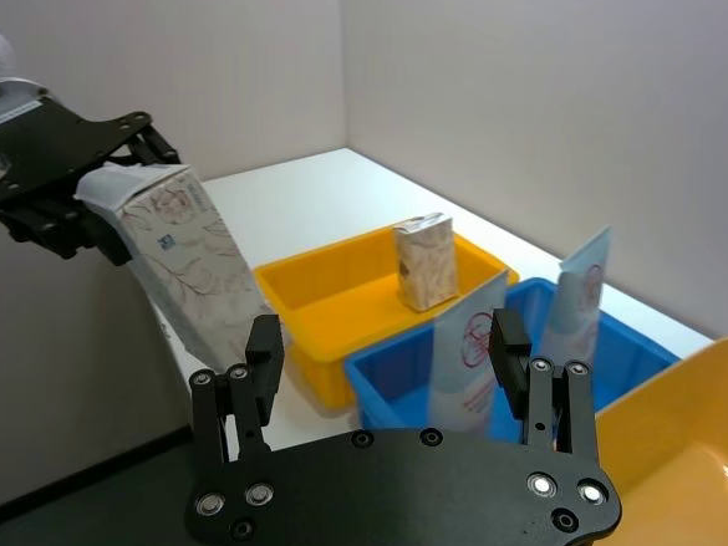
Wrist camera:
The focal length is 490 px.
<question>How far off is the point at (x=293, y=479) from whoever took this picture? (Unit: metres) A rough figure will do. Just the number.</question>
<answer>0.11</answer>
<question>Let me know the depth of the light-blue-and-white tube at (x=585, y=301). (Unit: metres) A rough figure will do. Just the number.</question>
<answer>0.34</answer>
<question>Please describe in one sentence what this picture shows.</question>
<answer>A black gripper is seen in the foreground before a white table with yellow and blue bins containing packaged items, while another gripper at the left holds a pale patterned carton.</answer>
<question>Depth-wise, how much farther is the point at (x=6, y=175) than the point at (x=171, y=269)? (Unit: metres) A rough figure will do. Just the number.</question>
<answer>0.04</answer>
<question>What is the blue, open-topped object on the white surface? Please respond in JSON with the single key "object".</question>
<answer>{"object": "bin"}</answer>
